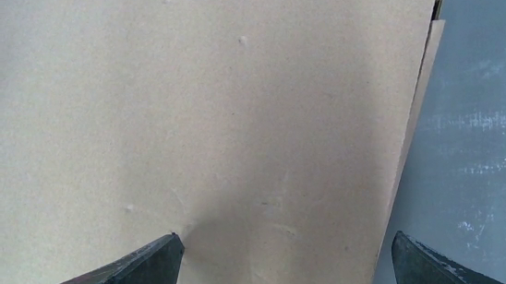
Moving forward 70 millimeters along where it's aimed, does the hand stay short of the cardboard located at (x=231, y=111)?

No

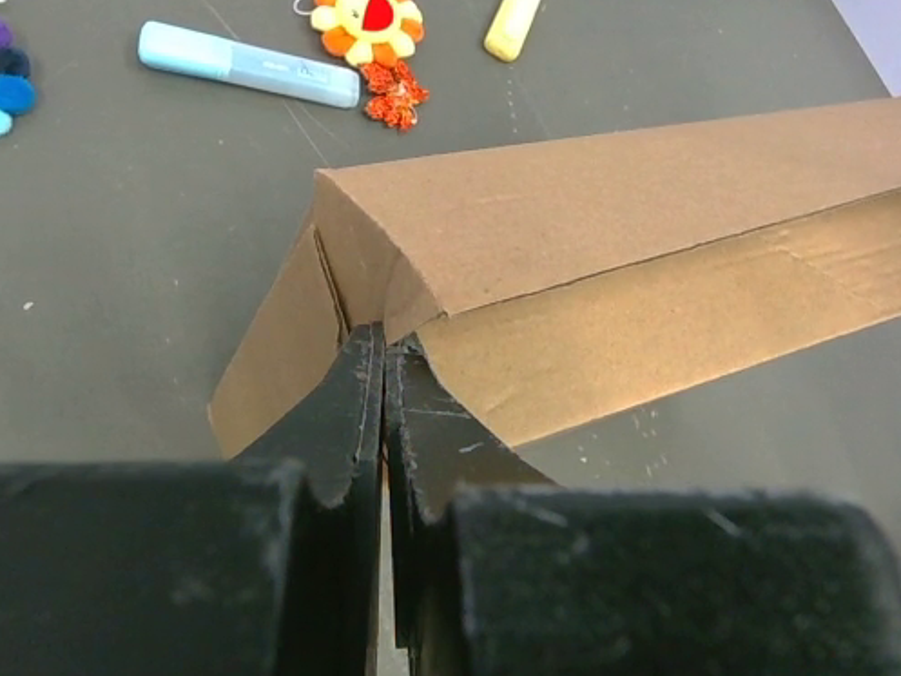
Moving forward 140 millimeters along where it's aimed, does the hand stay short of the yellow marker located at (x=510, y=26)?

Yes

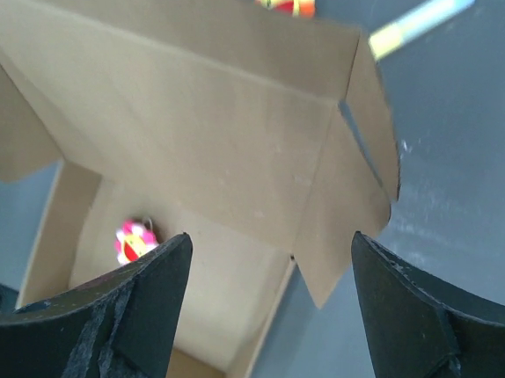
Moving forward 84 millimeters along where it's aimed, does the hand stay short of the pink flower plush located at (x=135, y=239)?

Yes

